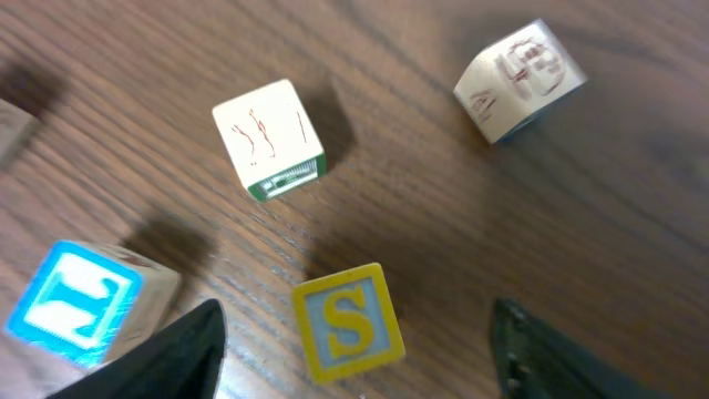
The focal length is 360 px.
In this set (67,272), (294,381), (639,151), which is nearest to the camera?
(67,272)

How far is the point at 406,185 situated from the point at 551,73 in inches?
2.71

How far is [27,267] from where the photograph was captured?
0.454 ft

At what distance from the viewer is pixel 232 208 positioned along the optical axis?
0.481 ft

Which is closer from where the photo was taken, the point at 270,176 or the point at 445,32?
the point at 270,176

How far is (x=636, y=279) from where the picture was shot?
0.489 ft

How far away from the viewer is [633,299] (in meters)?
0.147

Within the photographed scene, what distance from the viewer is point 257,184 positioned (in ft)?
0.404

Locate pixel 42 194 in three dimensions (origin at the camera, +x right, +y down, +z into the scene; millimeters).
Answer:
(-125, -1, 144)

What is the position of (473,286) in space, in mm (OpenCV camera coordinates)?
(50, 36, 145)

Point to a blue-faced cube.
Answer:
(78,302)

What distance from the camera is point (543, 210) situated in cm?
15.3

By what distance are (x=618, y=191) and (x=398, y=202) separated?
9.8 cm

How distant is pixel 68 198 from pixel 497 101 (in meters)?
0.175

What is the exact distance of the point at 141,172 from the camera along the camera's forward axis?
5.81 inches

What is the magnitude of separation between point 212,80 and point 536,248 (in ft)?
0.514

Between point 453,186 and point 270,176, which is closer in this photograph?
point 270,176

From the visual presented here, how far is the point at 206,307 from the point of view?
0.086m
